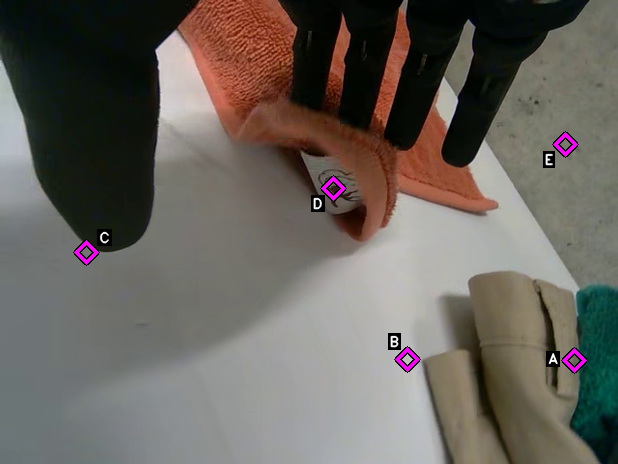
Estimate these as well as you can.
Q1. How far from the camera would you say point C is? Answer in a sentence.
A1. In camera coordinates, point C has a depth of 115mm.

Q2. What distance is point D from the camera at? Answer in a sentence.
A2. Relative to the camera, point D sits at a depth of 180mm.

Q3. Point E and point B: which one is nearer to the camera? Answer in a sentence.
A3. Of point B and point E, the one nearer the lens is point B.

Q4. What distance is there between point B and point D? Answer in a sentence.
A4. As the crow flies, point B to point D is 90mm.

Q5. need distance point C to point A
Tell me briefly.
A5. Straight-line distance, point C to point A: 208mm.

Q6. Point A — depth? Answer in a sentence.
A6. The camera sees point A at a depth of 175mm.

